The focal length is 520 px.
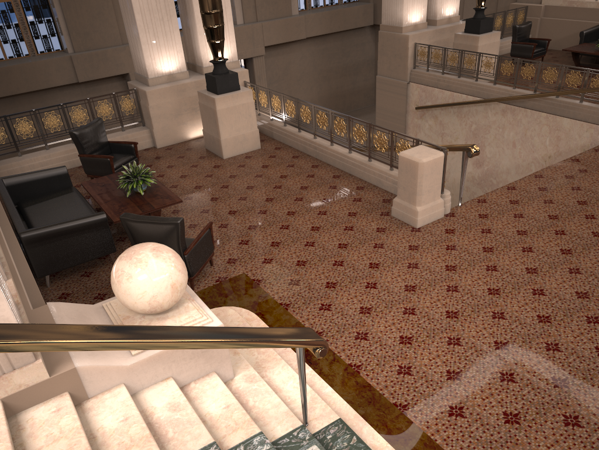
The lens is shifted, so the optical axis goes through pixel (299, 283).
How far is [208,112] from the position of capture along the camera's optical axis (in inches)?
324

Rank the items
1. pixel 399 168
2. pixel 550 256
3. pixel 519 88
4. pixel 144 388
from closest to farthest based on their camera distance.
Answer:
pixel 144 388
pixel 550 256
pixel 399 168
pixel 519 88

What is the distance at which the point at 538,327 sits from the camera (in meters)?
4.46

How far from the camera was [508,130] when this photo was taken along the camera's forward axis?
32.4 feet

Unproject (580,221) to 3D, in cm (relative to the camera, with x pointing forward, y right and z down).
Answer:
(591, 322, -71)

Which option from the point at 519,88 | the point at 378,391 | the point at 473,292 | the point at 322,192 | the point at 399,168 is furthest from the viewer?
the point at 519,88

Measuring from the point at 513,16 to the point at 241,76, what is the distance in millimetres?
8097

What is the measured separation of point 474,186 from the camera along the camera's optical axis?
1108 cm

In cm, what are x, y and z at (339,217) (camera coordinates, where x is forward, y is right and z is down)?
(641, 50, -83)

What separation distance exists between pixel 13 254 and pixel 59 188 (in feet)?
7.56

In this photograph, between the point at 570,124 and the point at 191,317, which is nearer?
the point at 191,317

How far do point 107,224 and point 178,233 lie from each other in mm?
1174

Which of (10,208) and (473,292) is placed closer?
(473,292)

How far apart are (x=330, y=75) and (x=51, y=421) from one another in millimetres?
18311

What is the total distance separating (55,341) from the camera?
2.18 m

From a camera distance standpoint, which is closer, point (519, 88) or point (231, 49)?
point (231, 49)

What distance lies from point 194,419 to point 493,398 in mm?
2210

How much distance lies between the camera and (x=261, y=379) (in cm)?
376

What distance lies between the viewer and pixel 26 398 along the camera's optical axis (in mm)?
2925

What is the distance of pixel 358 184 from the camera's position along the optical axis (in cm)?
719

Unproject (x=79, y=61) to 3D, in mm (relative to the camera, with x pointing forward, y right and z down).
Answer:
(13671, -5827, -5907)

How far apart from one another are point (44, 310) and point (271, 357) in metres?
1.69

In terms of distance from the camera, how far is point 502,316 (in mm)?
4618
